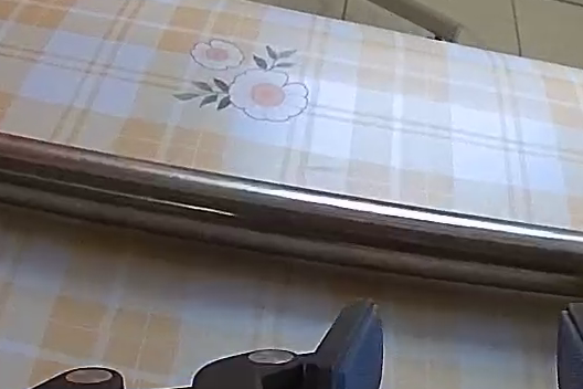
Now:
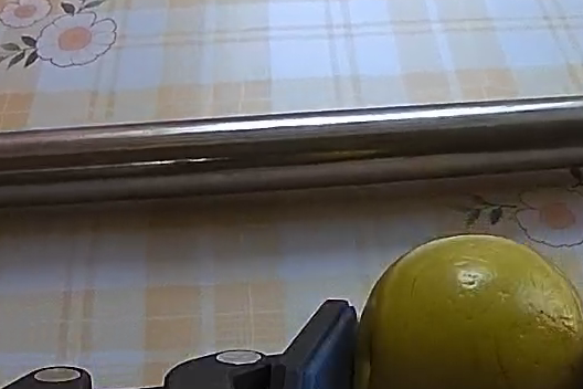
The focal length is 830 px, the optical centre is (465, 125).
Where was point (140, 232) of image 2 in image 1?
[329, 293]
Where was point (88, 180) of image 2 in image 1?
[293, 236]
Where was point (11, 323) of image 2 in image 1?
[197, 351]
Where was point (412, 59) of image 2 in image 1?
[575, 186]
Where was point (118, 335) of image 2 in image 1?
hidden
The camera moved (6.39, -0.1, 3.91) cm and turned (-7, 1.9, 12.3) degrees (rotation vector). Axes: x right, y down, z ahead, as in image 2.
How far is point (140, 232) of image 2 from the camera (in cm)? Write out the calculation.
Same point in image 1: (329, 293)
Lens distortion: too large to triangulate
Depth ≈ 27.8 cm
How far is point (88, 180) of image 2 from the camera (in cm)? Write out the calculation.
Same point in image 1: (293, 236)
Lens distortion: too large to triangulate
Depth ≈ 27.1 cm
